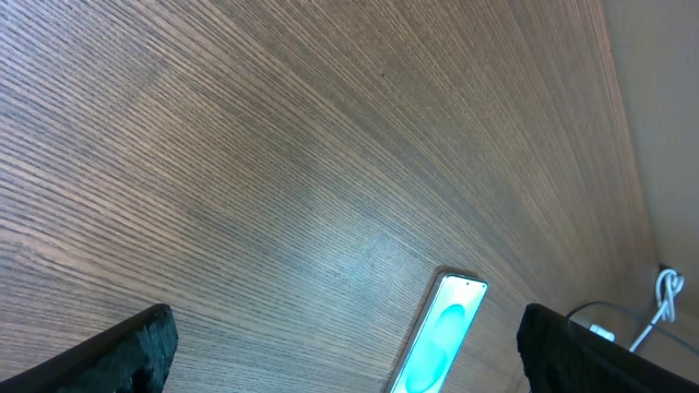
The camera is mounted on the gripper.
Check whether the distance from the camera to the phone at 442,343 exceeds 0.7 meters.
1) No
2) Yes
1
Does pixel 125,224 lie beyond 0.2 meters of the camera?
1) Yes
2) No
2
depth of pixel 128,231
1) 0.08 meters
2) 0.16 meters
2
which one is more distant pixel 465,142 or pixel 640,93
1) pixel 465,142
2) pixel 640,93
2
How far into the scene is pixel 626,63, counting from the camera?
1) 0.73 meters
2) 1.49 meters
3) 0.36 meters
3
